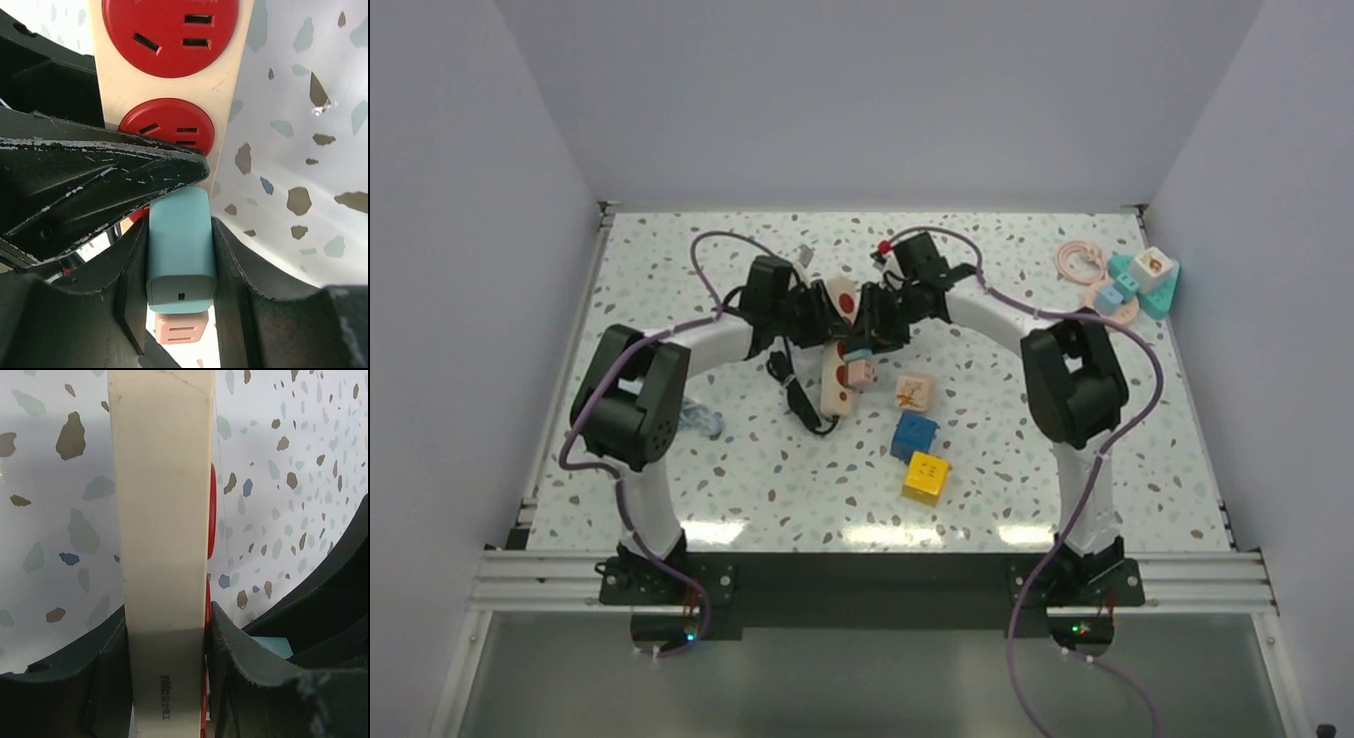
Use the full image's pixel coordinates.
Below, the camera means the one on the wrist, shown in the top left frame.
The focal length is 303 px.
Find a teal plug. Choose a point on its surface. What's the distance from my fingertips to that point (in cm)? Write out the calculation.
Where the fingertips would meet: pixel (181, 225), depth ~ 14.9 cm
Teal plug: pixel (179, 241), depth ~ 11.2 cm
Ahead = object depth - fingertip depth = 11.2 - 14.9 = -3.7 cm
Right of the fingertips ~ -0.1 cm
Down from the fingertips ~ 0.2 cm
Straight-line distance = sqrt(ahead**2 + right**2 + down**2) = sqrt((-3.7)**2 + (-0.1)**2 + 0.2**2) = 3.7 cm
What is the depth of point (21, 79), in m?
0.123
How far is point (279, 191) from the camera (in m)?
0.179
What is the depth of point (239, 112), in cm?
17.5
